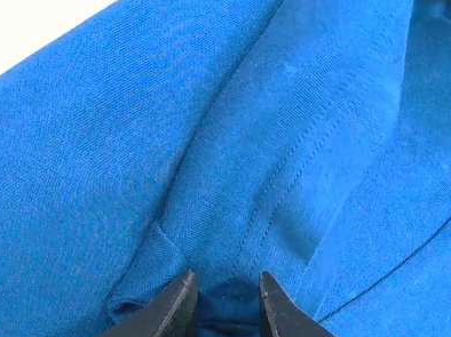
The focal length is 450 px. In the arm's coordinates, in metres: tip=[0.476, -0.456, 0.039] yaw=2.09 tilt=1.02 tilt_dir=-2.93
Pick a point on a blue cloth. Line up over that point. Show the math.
Blue cloth: at (275, 111)
Spot straight below the gripper: (224, 281)
Error right in the image ≈ 0.008 m
Error up in the image ≈ 0.053 m
Image right, in the arm's axes = (cos(yaw), sin(yaw)) = (cos(2.09), sin(2.09)) = (-0.496, 0.868)
Image up, in the arm's axes = (-sin(yaw), cos(yaw)) = (-0.868, -0.496)
Move = error right × image right + error up × image up = 0.008 × (-0.496, 0.868) + 0.053 × (-0.868, -0.496) = (-0.050, -0.019) m
Goal = tip + move = (0.476, -0.456) + (-0.050, -0.019) = (0.426, -0.475) m
Distance to move = √((-0.050)² + (-0.019)²) = 0.053 m
Lined up to begin with (within 0.02 m)? 0.053 ≥ 0.02, so no
